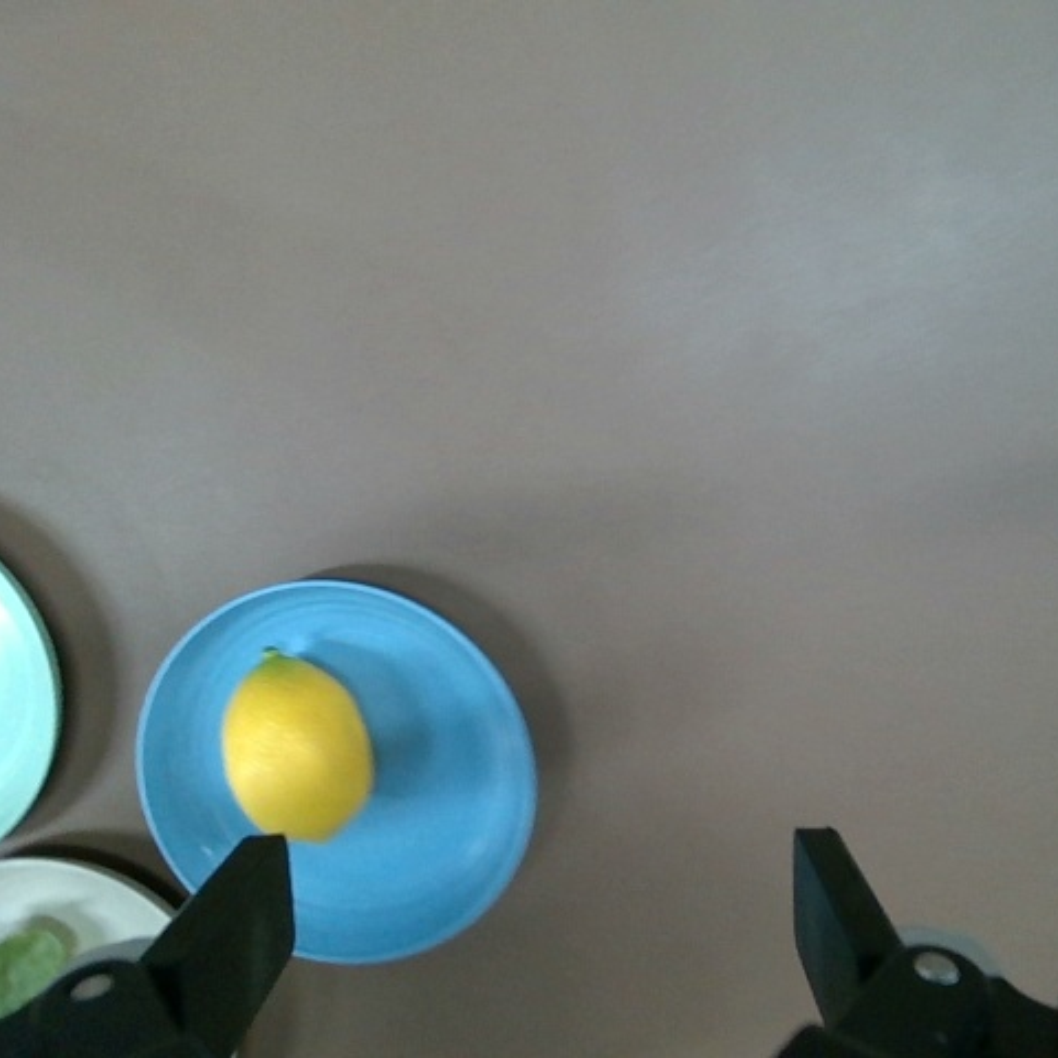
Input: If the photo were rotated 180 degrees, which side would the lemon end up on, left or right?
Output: right
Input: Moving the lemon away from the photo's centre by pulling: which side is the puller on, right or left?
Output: left
